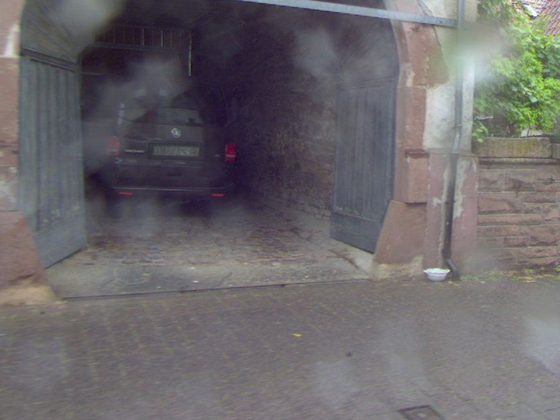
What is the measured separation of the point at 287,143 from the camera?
9874 mm

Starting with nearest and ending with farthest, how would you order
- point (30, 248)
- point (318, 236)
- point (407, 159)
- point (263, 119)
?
point (30, 248) < point (407, 159) < point (318, 236) < point (263, 119)

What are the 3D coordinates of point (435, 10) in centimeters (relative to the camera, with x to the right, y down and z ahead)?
(165, -204, 648)

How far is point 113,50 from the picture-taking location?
14900 mm

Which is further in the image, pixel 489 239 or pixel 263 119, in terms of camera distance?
pixel 263 119

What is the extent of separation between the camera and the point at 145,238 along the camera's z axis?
27.9 feet

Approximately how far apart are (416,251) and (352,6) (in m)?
2.53

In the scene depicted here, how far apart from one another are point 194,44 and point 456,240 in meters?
9.76

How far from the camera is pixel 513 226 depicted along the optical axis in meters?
6.93

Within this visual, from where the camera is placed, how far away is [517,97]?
937 cm

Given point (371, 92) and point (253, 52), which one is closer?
point (371, 92)

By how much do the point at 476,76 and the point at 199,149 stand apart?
3867 millimetres

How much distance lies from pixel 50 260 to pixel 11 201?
0.89 metres

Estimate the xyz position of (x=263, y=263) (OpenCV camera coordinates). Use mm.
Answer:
(-157, 547, 6973)

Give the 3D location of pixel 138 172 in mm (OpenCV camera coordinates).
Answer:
(-1834, -488, 8534)

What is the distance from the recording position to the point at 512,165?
6.83 m

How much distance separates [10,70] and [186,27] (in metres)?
10.6

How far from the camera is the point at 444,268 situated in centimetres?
667

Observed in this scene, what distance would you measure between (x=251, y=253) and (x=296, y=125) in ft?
9.68

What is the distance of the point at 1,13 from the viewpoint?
5146 mm

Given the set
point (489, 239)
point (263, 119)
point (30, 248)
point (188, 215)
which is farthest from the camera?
point (263, 119)

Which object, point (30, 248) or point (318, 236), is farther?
point (318, 236)

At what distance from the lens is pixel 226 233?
8256mm
